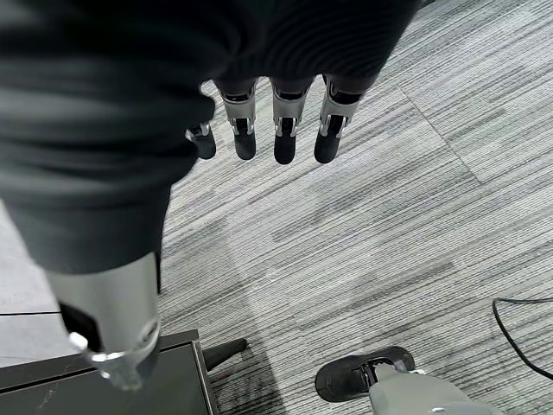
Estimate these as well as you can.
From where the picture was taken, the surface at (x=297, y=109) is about 16.2 cm away.
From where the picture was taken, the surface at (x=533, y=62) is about 57.1 cm away.
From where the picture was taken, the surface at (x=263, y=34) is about 7.0 cm away.
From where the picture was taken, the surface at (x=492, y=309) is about 49.0 cm away.
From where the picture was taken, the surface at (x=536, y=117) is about 54.5 cm away.
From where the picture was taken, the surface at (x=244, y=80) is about 11.2 cm away.
